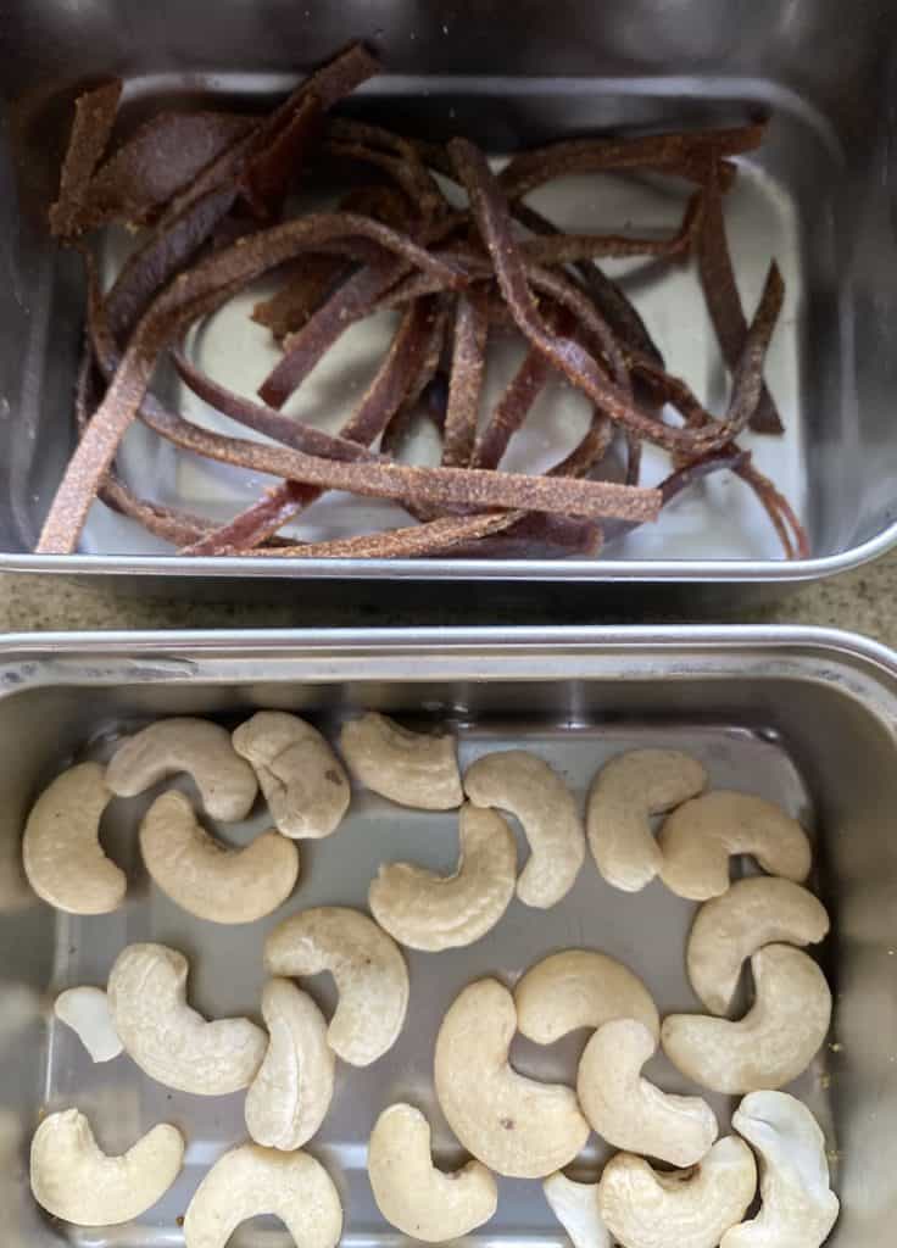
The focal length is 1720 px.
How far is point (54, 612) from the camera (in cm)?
25.5
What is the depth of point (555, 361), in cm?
24.2
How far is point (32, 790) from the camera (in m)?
0.246
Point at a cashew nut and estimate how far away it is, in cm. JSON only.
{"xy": [502, 1092], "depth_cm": 23.6}
